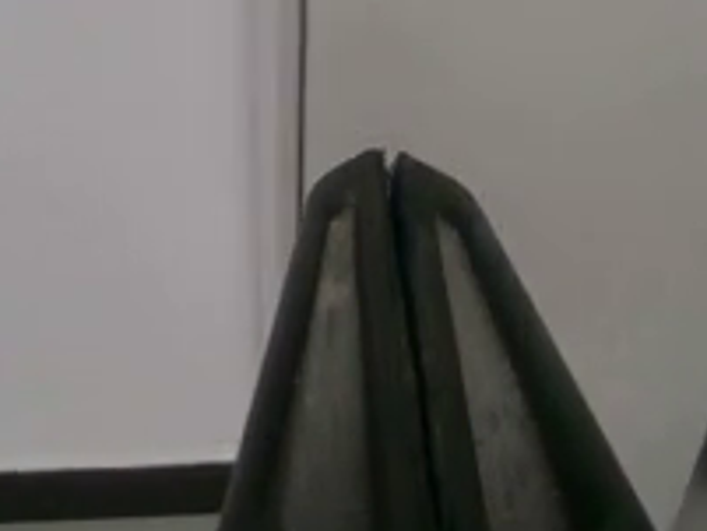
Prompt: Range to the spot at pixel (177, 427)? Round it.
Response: Approximately 105 cm

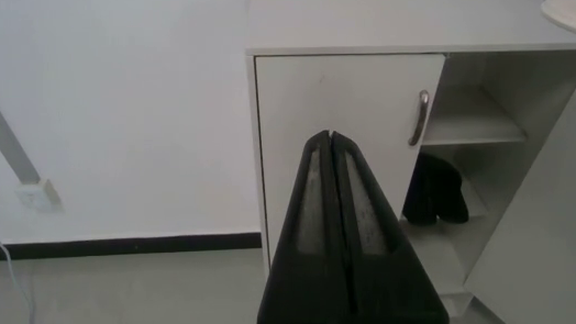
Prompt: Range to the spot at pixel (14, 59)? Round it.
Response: Approximately 71 cm

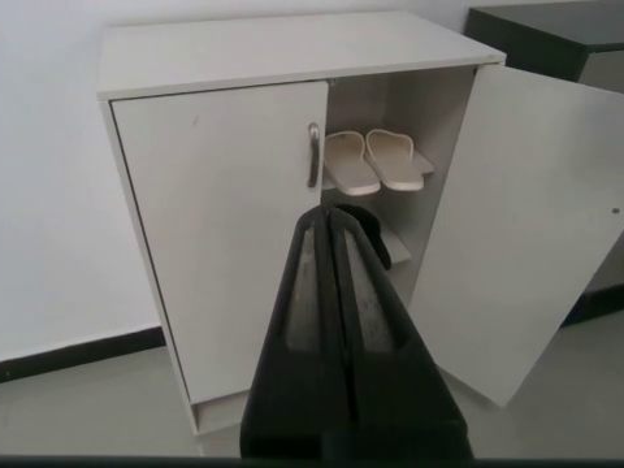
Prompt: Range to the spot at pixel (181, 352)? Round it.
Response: Approximately 69 cm

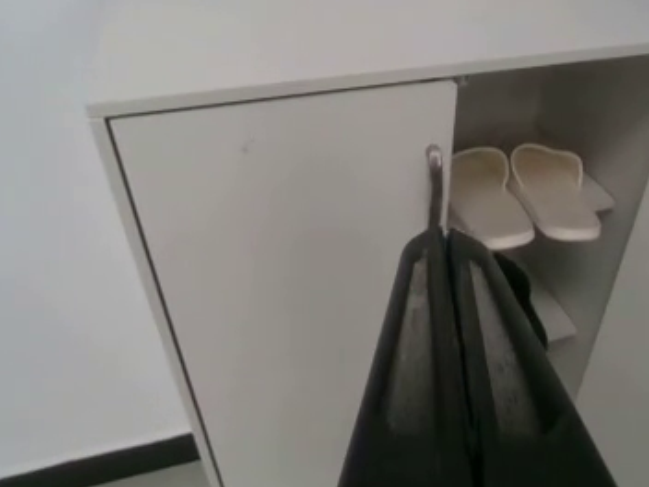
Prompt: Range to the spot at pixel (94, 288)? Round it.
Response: Approximately 81 cm

